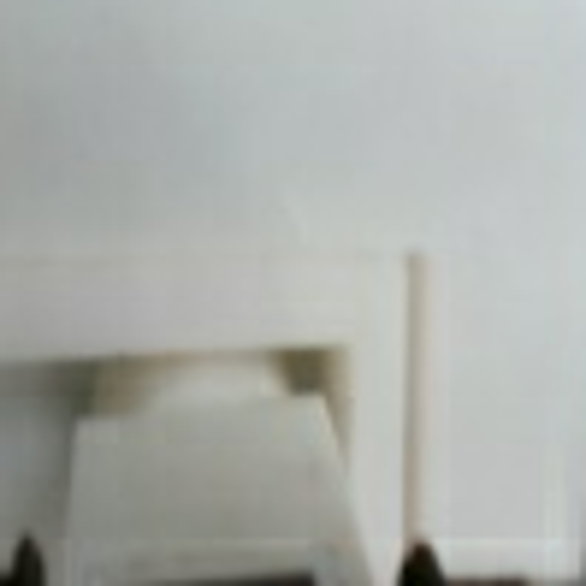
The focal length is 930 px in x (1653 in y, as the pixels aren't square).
The scene depth at the spot at (8,275) is 113 mm.
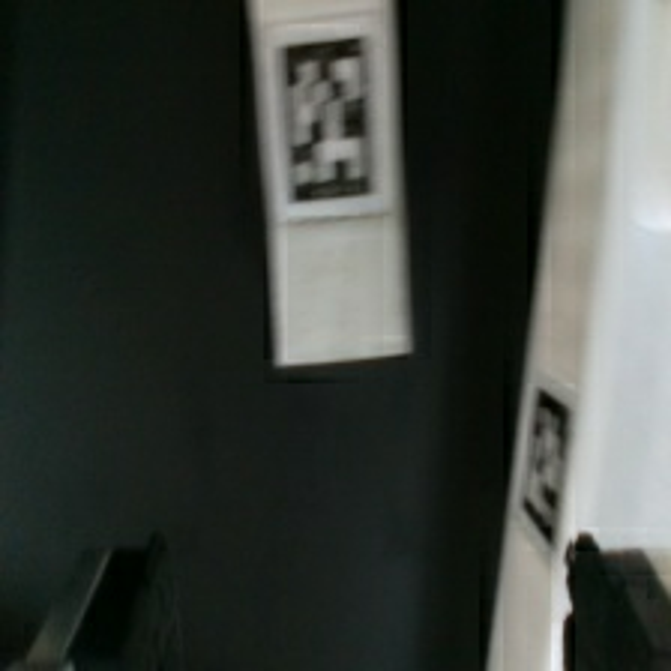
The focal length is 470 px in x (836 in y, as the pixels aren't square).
The scene depth at the spot at (354,268) is 108 mm.
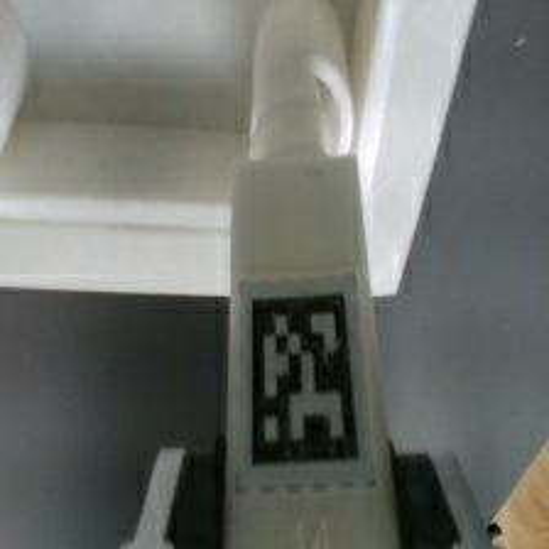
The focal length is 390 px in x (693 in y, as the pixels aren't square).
The scene depth at the spot at (204,113) is 157 mm.
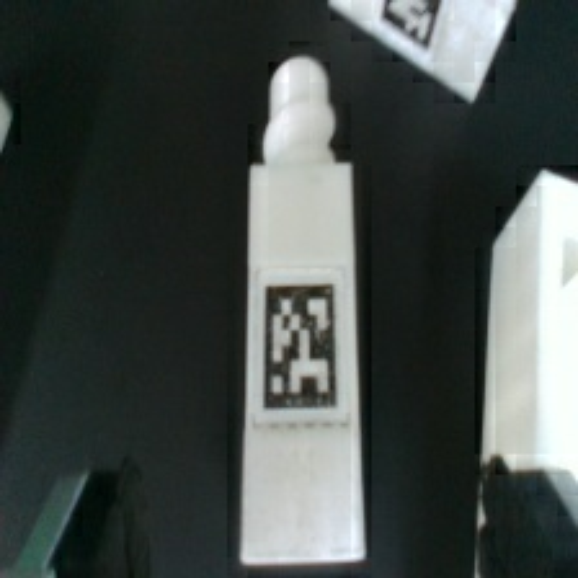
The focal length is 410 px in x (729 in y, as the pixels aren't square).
The scene depth at the spot at (34,34) is 159 mm.
